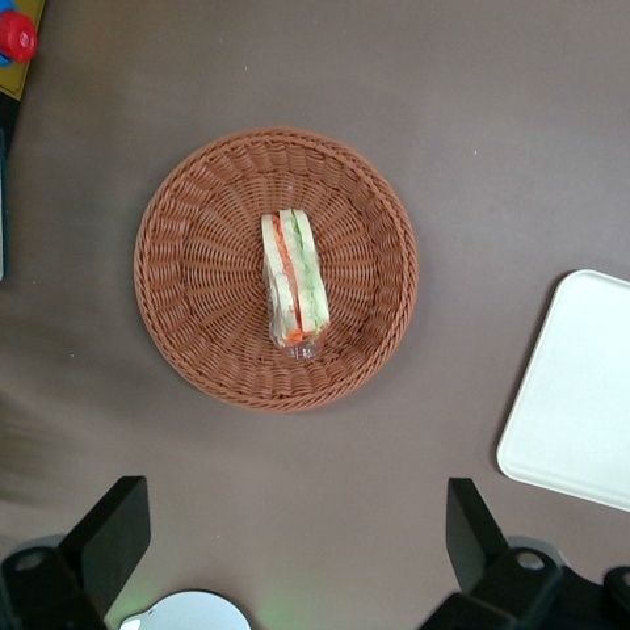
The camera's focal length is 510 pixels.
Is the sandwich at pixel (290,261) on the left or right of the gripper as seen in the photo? left
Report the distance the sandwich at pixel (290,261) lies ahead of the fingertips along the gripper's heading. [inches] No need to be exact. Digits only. 14
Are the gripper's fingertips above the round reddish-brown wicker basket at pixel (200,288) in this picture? no
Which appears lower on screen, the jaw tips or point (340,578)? point (340,578)
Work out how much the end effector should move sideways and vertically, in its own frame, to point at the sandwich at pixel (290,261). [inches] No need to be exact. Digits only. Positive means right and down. [-1, -2]
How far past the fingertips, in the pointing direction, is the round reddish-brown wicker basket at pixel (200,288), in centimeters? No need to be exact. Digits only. 42
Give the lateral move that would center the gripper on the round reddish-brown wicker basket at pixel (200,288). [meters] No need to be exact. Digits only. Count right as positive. -0.14
